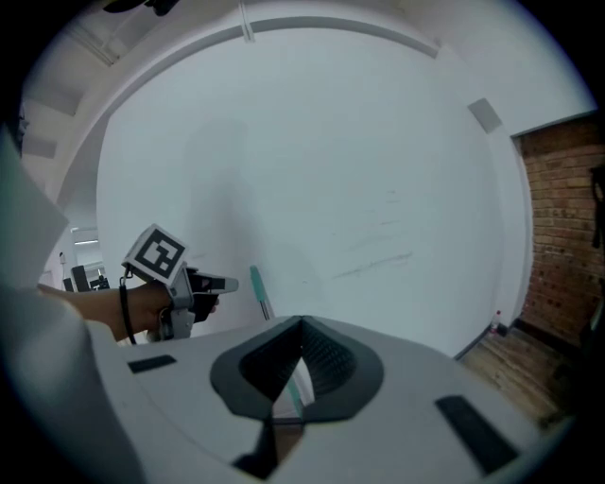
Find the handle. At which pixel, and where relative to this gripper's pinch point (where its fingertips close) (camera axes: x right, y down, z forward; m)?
(257,290), offset (-0.127, 0.087, 0.282)

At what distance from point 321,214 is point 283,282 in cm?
21.9

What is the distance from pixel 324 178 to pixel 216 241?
36.1cm

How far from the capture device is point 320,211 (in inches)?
15.06

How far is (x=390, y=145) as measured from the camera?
1.215 ft

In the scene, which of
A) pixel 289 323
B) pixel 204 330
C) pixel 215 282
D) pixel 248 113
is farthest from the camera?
pixel 204 330

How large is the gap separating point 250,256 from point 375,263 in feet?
1.204

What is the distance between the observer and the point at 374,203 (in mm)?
385

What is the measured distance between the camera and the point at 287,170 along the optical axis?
0.369m

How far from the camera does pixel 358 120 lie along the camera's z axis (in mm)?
360

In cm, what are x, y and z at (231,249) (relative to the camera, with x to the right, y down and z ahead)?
(-20.9, 2.0, 38.3)

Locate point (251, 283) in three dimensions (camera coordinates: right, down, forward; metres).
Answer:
(-0.151, 0.120, 0.392)

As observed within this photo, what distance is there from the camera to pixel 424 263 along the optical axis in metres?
0.404

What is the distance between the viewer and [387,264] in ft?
1.310

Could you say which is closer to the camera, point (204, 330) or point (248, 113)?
point (248, 113)

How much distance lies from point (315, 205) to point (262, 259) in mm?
209

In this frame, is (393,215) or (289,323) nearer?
(289,323)

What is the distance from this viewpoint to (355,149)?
14.55 inches
